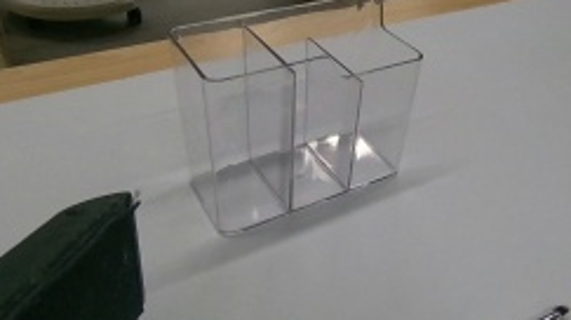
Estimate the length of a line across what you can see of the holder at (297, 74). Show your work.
True size: about 11.4 cm
Edge pixels: (286, 7), (321, 202)
Size in the image = sqrt((321 - 286)^2 + (202 - 7)^2) = 198 px
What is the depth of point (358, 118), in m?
0.28
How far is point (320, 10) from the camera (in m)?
0.30
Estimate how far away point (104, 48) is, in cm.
166.2
